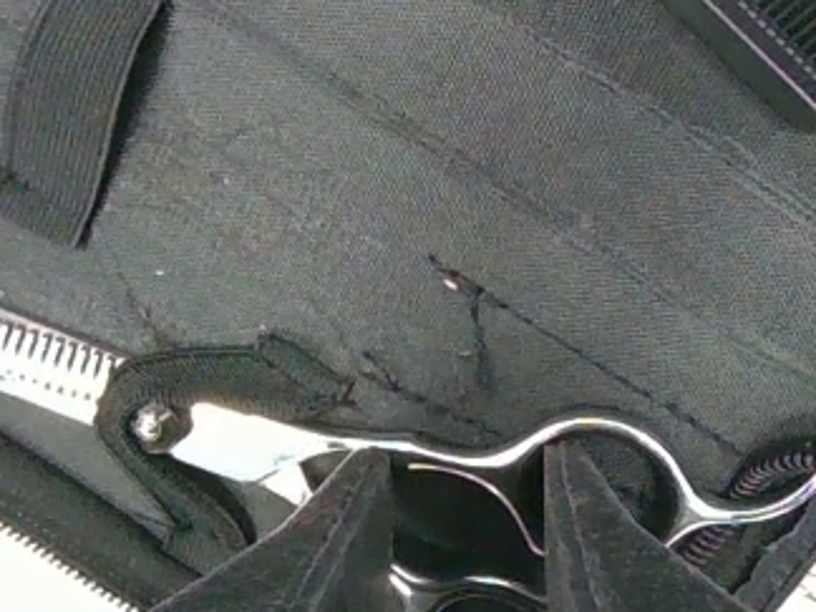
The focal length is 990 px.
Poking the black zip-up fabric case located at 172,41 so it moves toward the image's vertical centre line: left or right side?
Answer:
Left
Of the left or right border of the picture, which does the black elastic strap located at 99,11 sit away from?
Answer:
Right
